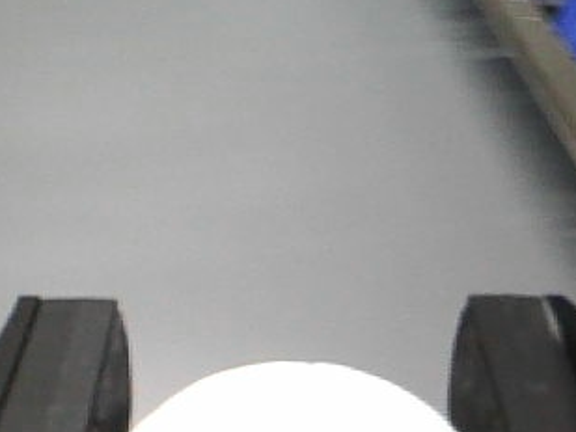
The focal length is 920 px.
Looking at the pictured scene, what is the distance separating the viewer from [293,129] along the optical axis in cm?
177.6

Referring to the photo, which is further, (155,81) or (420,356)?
(155,81)

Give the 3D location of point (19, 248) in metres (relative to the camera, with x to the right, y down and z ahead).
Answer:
(-0.434, 0.051, 1.511)

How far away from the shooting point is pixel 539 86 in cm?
144.3

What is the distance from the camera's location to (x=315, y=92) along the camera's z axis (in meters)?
1.858

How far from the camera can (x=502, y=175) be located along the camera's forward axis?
5.705 feet

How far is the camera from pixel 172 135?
1.732 m

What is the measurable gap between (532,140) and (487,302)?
5.582 feet

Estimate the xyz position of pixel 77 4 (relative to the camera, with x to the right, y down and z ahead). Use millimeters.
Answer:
(-466, -468, 2001)

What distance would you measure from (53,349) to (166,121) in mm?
1659

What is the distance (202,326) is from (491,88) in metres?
0.859

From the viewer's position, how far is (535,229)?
1648 mm

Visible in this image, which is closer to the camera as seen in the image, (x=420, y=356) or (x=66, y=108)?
(x=420, y=356)

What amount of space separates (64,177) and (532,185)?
2.812ft

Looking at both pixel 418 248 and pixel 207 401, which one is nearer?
pixel 207 401

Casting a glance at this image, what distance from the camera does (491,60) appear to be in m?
1.990

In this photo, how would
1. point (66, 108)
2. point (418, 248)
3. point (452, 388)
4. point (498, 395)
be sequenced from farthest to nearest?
point (66, 108) > point (418, 248) > point (452, 388) > point (498, 395)

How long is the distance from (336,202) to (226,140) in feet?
0.819

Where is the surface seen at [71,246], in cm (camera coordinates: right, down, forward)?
(-35.3, 4.9, 152.4)

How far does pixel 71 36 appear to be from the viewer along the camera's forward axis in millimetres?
1920

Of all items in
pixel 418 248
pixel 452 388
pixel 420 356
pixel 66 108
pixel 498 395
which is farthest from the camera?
pixel 66 108

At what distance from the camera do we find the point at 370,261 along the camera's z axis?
156.0 centimetres

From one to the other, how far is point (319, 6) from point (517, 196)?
679mm
